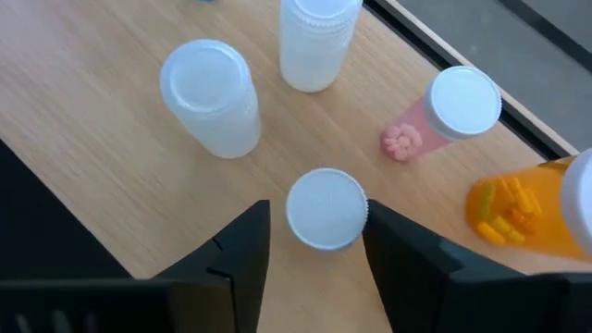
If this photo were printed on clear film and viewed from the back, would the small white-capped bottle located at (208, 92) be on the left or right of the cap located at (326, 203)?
right
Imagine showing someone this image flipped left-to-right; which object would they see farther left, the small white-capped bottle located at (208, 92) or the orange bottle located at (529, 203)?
the orange bottle
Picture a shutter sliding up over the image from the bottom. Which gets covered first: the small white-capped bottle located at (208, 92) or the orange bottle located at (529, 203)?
the orange bottle
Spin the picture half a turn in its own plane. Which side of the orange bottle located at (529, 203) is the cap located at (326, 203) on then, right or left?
right
